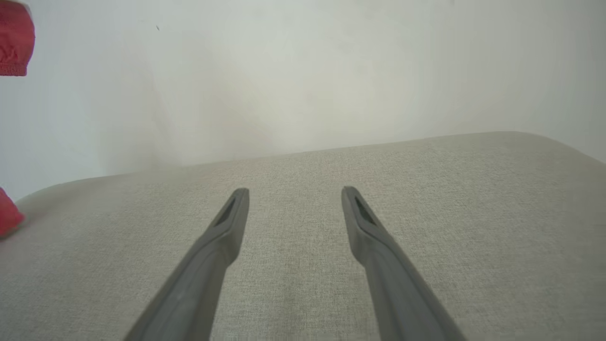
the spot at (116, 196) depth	14 in
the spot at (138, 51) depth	19 in
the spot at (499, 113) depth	19 in
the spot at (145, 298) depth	8 in
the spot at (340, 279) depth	7 in
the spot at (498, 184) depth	10 in
